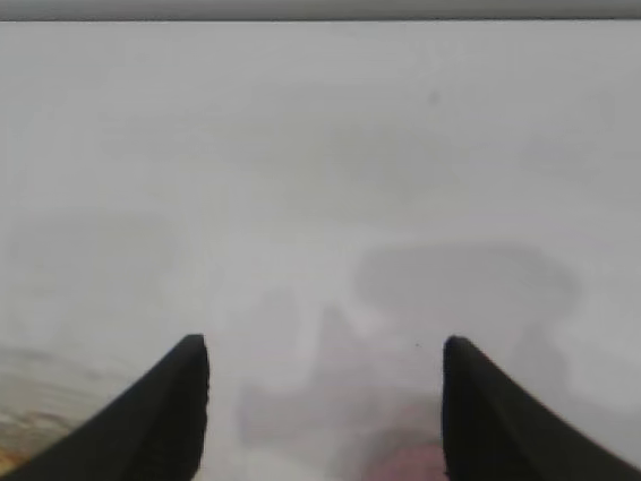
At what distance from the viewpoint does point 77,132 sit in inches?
13.60

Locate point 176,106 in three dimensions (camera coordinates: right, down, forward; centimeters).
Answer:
(-8.3, -7.7, 33.3)

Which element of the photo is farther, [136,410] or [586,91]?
[586,91]

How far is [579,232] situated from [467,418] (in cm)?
18.6

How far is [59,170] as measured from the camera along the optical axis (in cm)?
34.2

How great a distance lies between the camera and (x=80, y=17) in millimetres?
396

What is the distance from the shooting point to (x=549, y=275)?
0.857 ft

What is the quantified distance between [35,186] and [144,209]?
7.4 centimetres

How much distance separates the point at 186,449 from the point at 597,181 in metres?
0.228

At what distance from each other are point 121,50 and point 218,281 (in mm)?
166

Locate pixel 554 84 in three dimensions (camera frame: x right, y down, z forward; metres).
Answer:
(0.114, -0.076, 0.282)

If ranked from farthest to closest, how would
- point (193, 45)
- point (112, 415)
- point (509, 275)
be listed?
point (193, 45) → point (509, 275) → point (112, 415)

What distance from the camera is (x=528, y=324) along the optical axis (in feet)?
0.849

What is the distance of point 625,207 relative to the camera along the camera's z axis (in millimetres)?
260

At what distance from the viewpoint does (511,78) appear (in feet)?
0.947

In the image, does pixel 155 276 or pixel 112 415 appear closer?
pixel 112 415

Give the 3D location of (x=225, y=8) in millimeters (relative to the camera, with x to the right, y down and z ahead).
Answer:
(-60, -147, 367)

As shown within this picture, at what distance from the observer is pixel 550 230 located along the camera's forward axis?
10.46 inches

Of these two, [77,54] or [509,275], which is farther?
[77,54]

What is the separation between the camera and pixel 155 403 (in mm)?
92

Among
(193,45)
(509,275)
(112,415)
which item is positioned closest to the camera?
(112,415)

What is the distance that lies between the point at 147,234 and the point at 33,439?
11.5 cm

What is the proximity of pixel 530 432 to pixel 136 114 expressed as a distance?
0.306 metres
